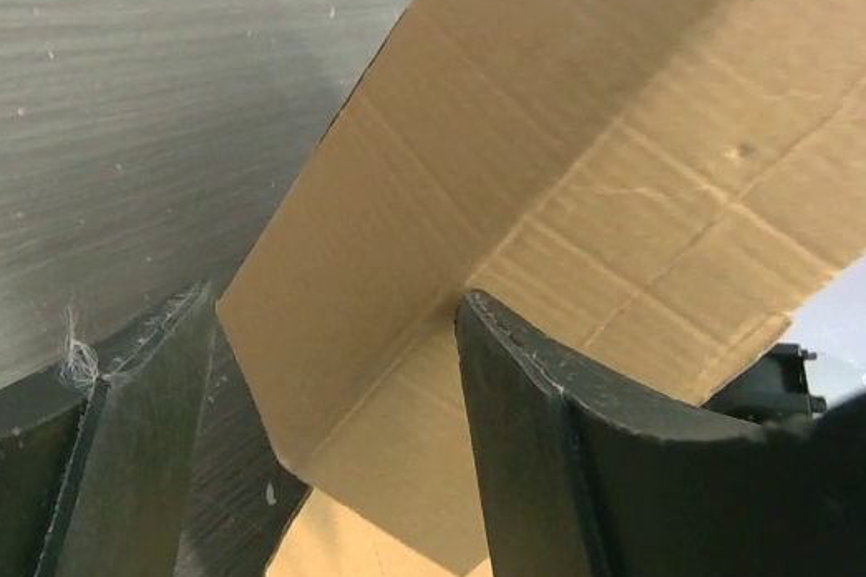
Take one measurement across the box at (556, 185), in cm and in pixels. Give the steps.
True span ≈ 12.2 cm
Edges: (372, 64), (778, 331)
Span in the image = √((778 − 372)² + (331 − 64)²) = 486 px
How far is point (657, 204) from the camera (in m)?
0.142
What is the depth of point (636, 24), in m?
0.133
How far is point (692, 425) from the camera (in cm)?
6.9
